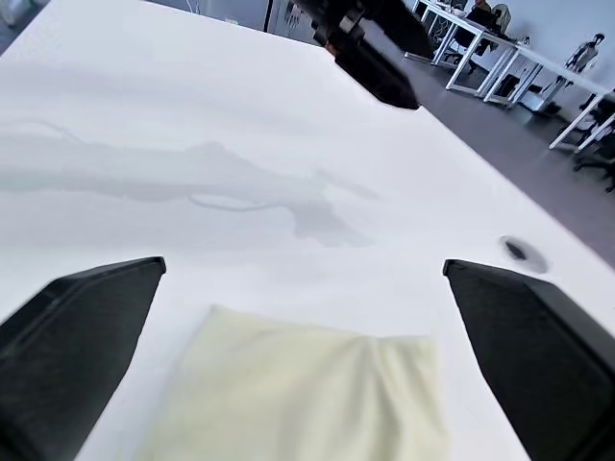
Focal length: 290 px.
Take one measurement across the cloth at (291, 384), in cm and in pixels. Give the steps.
True size ≈ 16.7 cm
Opposite edges: (173, 384), (436, 384)
Apparent size = 436 - 173 = 263 px
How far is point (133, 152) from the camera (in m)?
0.280
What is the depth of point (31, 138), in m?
0.252
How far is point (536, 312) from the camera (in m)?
0.062
